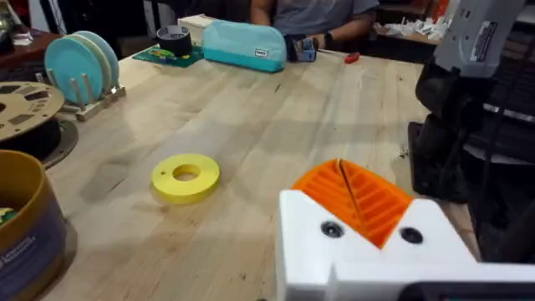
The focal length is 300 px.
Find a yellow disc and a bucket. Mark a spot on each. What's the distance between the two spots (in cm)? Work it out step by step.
Yellow disc: at (179, 191), depth ≈ 38.3 cm
Bucket: at (32, 232), depth ≈ 24.9 cm
Difference across the image ≈ 8.4 cm
Depth difference = 38.3 - 24.9 = 13.4 cm
Total distance = √(difference across the image² + depth difference²) = √(8.4² + 13.4²) = 15.8 cm
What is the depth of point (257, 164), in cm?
46.2
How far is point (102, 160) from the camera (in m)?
0.450
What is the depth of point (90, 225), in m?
0.353
